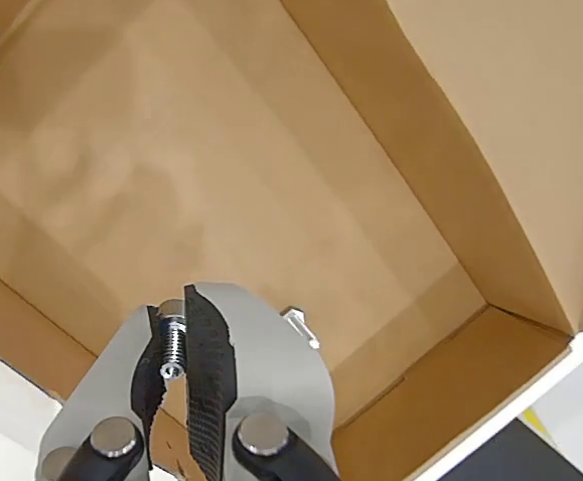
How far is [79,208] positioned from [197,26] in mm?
108

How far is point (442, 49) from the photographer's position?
223 millimetres

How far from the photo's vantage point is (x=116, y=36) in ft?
0.773

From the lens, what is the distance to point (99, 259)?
0.256 m

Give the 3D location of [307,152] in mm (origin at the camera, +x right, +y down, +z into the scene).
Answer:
(6, -47, 278)

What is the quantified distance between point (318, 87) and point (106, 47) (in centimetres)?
10.8

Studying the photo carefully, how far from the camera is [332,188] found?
287 millimetres

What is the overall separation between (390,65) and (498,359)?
0.607 feet

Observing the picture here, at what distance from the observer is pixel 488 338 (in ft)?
1.055

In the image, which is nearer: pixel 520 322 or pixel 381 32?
pixel 381 32

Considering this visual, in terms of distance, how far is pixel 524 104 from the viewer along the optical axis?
0.853 feet

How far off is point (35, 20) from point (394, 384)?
29.8cm

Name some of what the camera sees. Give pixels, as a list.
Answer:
- small silver threaded screw (172, 356)

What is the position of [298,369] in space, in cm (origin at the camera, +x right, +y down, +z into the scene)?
(0.1, 2.7, 9.9)

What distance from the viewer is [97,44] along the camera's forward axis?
0.766 ft

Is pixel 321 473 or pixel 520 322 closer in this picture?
pixel 321 473

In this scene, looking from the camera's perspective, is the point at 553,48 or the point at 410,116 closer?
the point at 410,116

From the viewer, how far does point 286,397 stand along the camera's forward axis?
95 mm
